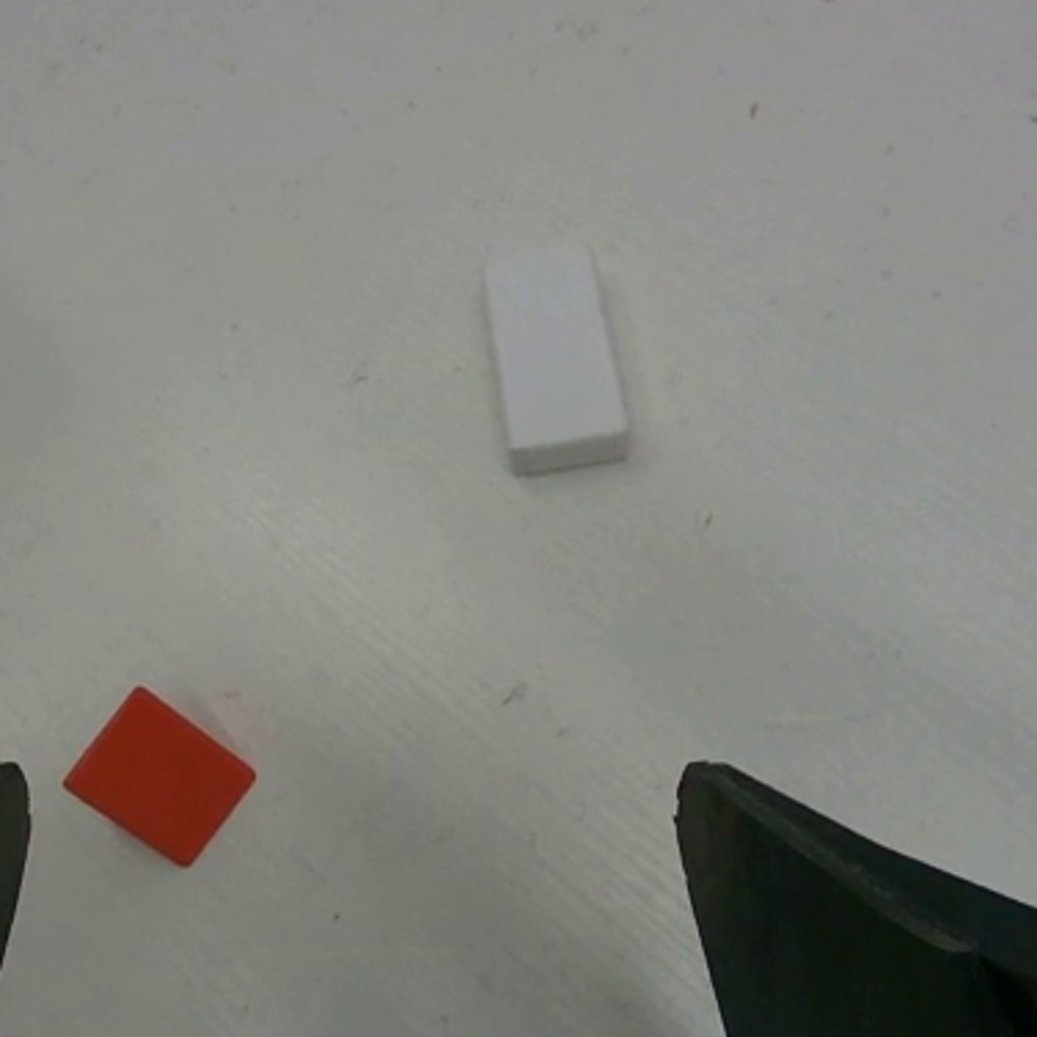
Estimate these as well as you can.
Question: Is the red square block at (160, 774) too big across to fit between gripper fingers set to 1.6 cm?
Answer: Yep.

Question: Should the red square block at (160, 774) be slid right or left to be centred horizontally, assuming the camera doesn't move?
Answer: right

